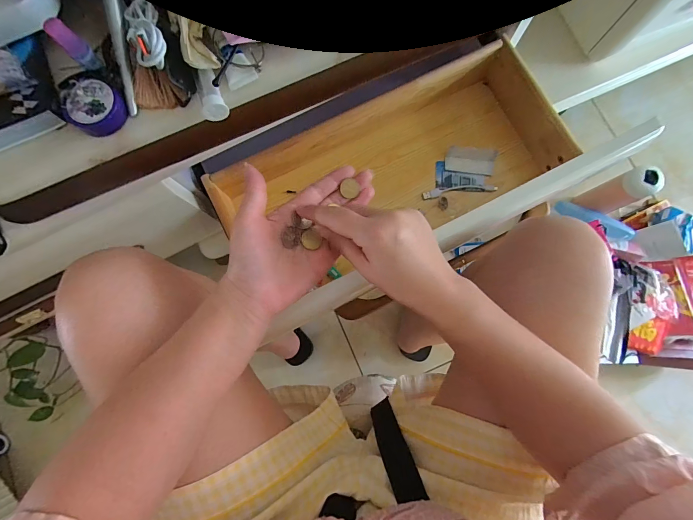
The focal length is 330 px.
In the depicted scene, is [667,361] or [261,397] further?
[667,361]

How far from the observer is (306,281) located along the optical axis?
301mm

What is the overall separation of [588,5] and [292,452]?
0.795m

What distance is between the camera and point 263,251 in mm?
280

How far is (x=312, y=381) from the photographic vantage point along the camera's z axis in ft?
2.457

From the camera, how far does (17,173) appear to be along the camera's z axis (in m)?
0.321

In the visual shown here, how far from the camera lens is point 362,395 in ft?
1.843

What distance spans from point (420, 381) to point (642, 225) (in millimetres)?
593

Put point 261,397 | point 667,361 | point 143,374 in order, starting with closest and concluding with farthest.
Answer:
point 143,374
point 261,397
point 667,361

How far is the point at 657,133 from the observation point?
1.265 feet

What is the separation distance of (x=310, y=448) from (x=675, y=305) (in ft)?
2.170

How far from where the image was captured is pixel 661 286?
23.34 inches

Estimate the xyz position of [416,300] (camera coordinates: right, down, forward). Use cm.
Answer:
(5.9, 3.4, 27.5)

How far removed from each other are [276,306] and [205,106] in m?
0.196

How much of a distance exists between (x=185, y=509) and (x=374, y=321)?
0.510 metres

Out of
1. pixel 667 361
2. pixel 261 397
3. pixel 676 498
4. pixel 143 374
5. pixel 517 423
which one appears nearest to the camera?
pixel 676 498

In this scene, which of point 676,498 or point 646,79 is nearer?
point 676,498

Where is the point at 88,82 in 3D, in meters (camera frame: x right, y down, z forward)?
(-0.242, -0.166, 0.307)

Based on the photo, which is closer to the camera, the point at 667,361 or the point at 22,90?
the point at 22,90

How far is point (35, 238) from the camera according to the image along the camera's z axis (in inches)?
15.07

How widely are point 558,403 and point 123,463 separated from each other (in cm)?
33.4

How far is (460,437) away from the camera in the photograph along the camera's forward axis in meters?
0.358

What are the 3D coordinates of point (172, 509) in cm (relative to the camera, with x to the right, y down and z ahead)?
(-15.4, 22.0, 28.8)
